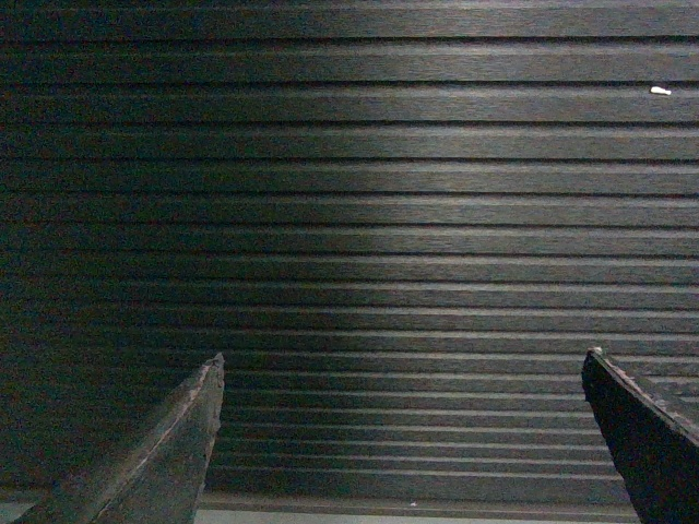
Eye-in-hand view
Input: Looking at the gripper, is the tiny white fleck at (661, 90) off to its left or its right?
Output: right
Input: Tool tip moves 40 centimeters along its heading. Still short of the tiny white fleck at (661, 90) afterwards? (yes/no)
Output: no
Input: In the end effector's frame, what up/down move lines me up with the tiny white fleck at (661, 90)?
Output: 3.3 centimeters up
